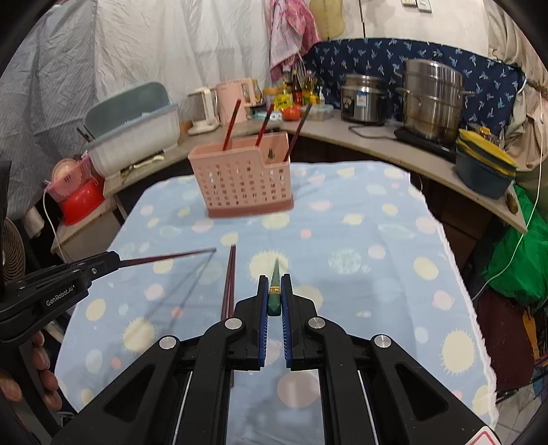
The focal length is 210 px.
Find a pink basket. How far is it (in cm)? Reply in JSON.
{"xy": [238, 179], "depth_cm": 39.0}
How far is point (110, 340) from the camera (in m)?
0.233
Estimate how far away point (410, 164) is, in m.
0.547
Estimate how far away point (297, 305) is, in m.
0.090
